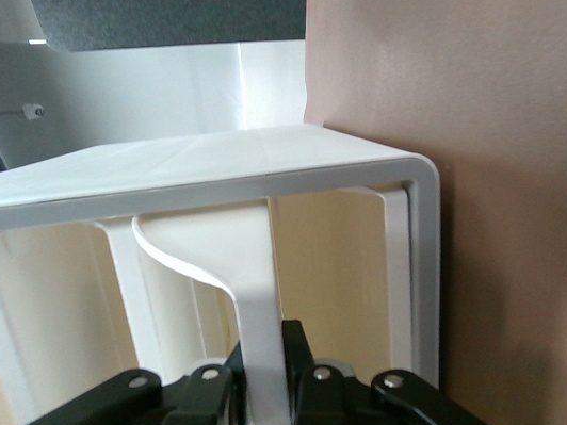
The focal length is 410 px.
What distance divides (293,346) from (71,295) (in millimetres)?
194

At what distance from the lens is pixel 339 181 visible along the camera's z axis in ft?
0.622

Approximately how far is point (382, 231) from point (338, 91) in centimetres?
24.2

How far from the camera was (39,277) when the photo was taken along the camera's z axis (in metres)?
0.235

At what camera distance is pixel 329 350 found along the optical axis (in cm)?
36.1

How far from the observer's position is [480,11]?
16.1 centimetres

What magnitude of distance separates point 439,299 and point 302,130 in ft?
0.819

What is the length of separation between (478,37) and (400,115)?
9.5 centimetres

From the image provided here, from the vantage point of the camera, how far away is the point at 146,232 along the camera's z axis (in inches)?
6.86

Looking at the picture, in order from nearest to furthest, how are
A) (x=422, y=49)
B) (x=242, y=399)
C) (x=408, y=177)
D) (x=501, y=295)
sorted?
(x=242, y=399), (x=501, y=295), (x=408, y=177), (x=422, y=49)

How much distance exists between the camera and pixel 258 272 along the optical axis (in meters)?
0.135

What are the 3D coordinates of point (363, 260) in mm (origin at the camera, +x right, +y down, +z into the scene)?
(50, 30, 257)

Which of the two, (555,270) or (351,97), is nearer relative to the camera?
(555,270)

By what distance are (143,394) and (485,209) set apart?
0.148 meters

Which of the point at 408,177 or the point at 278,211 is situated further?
the point at 278,211

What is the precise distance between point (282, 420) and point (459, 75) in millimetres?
160

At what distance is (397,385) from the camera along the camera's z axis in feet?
0.364

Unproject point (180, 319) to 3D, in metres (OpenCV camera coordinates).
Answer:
(-0.053, 0.055, 0.217)

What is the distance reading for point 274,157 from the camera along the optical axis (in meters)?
0.231

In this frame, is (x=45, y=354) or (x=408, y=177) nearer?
(x=408, y=177)

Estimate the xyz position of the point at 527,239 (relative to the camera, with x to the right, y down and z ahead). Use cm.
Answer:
(9.0, 1.0, 14.8)

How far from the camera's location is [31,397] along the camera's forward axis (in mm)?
216

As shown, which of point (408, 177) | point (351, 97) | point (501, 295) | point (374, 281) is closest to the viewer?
point (501, 295)
